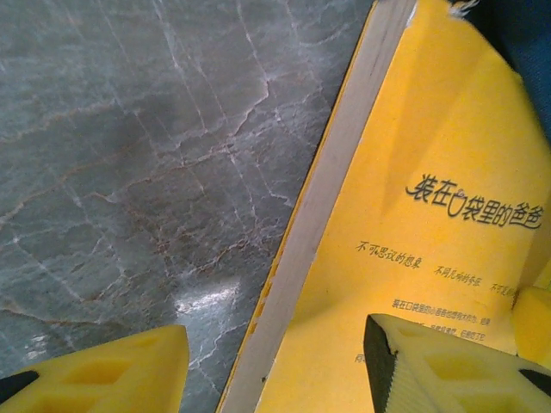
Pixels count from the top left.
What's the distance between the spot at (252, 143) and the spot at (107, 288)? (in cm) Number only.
5.8
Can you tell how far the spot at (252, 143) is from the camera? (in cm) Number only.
10.0
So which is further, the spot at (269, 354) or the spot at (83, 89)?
spot at (269, 354)
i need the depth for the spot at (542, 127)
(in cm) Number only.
13.3
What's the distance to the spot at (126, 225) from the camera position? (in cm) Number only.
9.1
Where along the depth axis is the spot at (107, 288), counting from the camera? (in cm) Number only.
9.3
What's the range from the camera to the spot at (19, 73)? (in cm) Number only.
7.5
